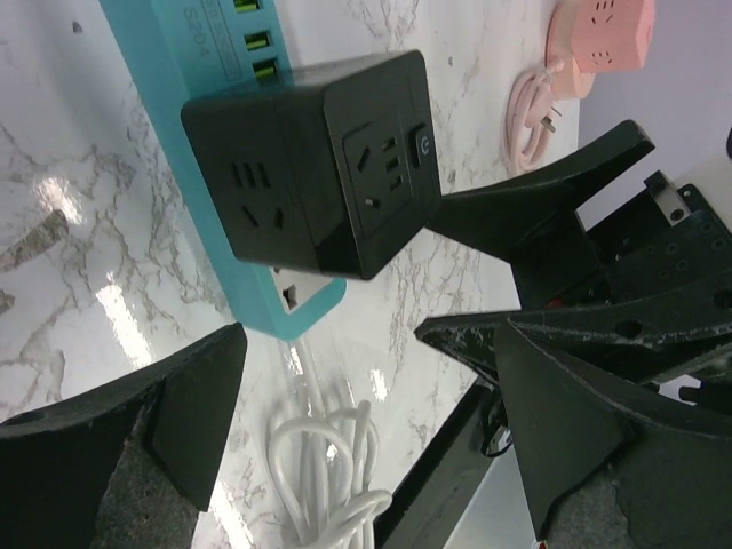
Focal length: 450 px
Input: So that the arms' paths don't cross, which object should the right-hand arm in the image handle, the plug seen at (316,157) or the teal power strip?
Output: The plug
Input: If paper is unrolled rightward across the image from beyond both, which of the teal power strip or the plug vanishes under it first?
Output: The teal power strip
